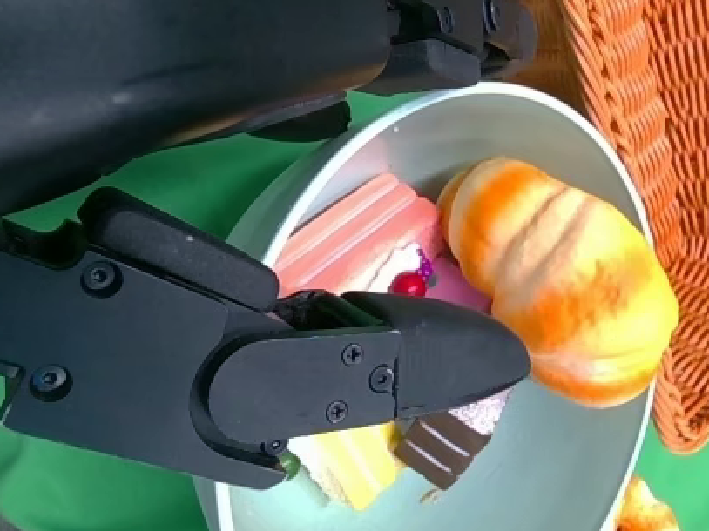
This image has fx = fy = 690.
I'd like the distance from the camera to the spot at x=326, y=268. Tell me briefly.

About 23.7 centimetres from the camera.

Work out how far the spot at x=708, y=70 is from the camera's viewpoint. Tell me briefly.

About 38.1 centimetres.

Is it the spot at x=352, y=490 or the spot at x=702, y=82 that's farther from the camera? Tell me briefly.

the spot at x=702, y=82

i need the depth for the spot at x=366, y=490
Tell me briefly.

Its depth is about 26.8 centimetres.

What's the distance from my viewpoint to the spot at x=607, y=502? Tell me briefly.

Close to 28.8 centimetres.

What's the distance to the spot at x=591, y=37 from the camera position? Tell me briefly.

About 25.3 centimetres from the camera.

